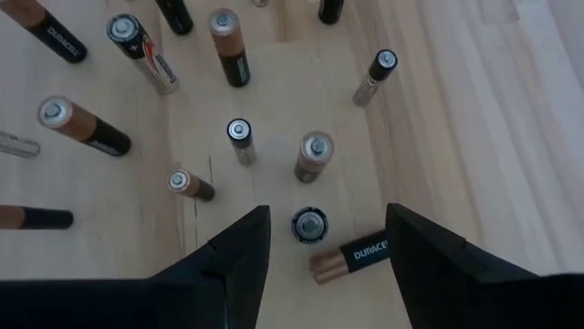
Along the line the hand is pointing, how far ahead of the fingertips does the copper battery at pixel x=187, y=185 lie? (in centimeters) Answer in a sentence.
The along-axis distance from the fingertips to the copper battery at pixel x=187, y=185 works out to 1.2 centimeters.
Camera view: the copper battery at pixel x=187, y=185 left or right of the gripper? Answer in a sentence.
The copper battery at pixel x=187, y=185 lies to the gripper's left.
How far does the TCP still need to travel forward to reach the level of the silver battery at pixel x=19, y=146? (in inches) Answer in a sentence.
The approach depth from the fingertips to the silver battery at pixel x=19, y=146 is about 1.9 inches.
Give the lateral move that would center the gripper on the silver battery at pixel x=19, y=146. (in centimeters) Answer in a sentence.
The left/right displacement of the silver battery at pixel x=19, y=146 relative to the tool tip is 15.1 centimeters to the left.
